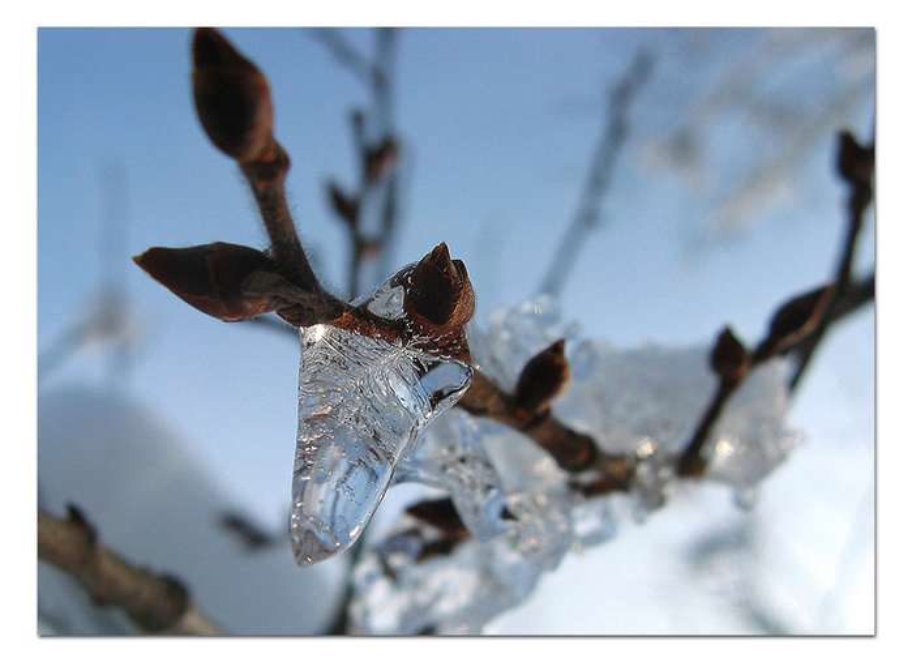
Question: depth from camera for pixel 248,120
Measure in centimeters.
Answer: 4.3cm

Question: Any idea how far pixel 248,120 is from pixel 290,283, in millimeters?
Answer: 9mm

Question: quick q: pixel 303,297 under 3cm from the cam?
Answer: no

